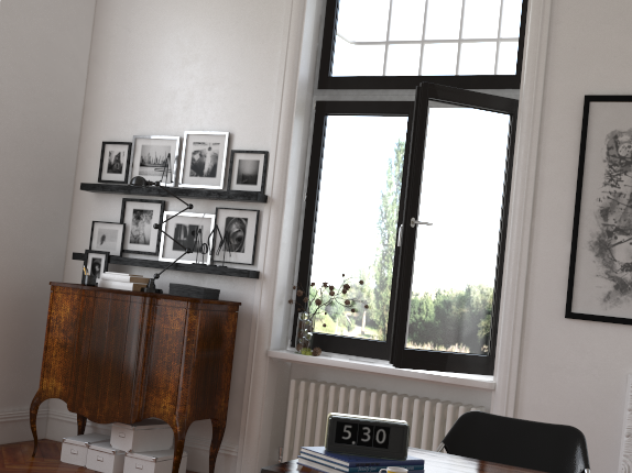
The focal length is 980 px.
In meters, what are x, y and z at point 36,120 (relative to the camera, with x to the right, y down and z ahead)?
(-2.04, -0.85, 7.01)

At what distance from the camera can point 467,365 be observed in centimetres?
611

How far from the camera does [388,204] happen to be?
665 cm

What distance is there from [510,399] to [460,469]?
2.36 meters

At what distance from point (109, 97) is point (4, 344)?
2.02 m

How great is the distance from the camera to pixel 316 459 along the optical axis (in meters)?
3.26

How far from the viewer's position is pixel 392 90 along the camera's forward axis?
670cm

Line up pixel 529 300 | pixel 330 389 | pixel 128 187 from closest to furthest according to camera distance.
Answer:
pixel 529 300 → pixel 330 389 → pixel 128 187

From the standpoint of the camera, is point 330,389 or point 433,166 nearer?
point 433,166

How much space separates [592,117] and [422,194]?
109 cm

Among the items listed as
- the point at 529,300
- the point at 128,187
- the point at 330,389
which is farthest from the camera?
the point at 128,187

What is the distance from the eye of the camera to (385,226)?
6.64 meters

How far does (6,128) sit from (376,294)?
2.82m

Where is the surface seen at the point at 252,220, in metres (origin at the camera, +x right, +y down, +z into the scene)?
(-0.44, -0.11, 6.72)

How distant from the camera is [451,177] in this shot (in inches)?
240

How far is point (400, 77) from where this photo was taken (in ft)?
21.9

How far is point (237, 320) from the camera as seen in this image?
6.64 meters

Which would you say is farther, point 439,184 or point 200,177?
point 200,177

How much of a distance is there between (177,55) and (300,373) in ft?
8.17

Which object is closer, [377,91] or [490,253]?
[490,253]

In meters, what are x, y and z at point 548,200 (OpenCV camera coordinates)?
(1.39, -0.21, 5.93)

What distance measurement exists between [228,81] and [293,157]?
766mm

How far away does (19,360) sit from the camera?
277 inches
